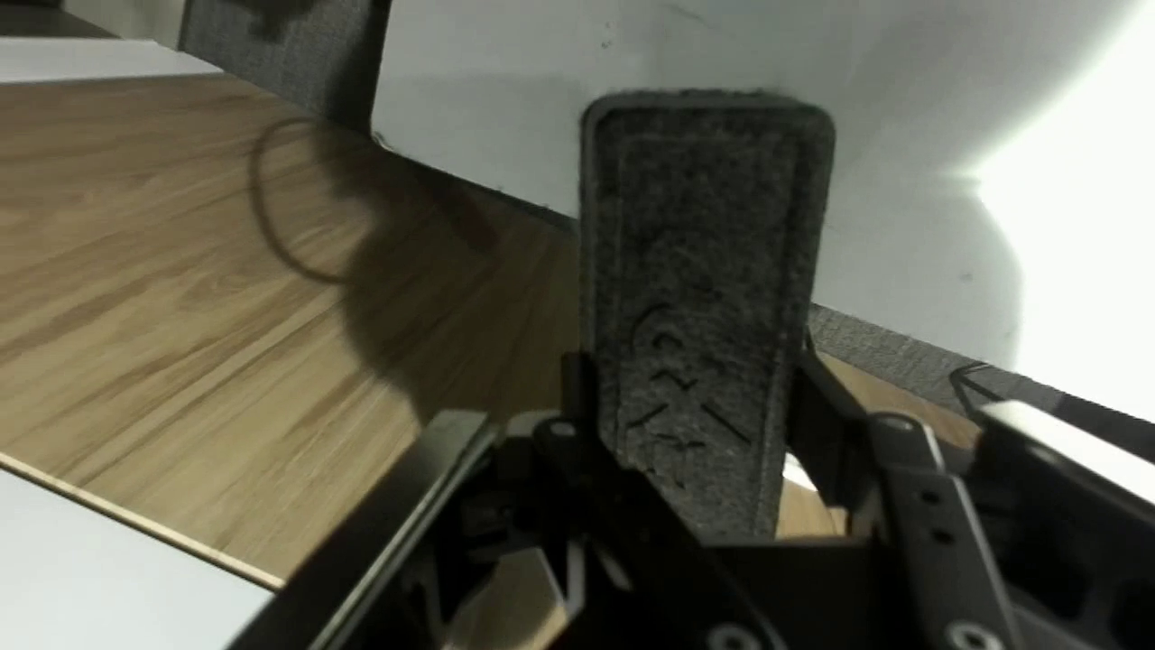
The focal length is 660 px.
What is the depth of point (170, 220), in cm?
67.4
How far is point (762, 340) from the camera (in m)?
0.154
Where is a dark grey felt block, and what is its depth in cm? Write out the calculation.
Location: (704, 207)
Edge pixels: (580, 301), (806, 321)
Apparent size = sqrt((806 - 580)^2 + (321 - 301)^2) = 227 px
Real size: about 5.3 cm
Distance = focal length * real size / apparent size = 660 * 5.3 / 227 = 15.4 cm
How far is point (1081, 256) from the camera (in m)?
0.207
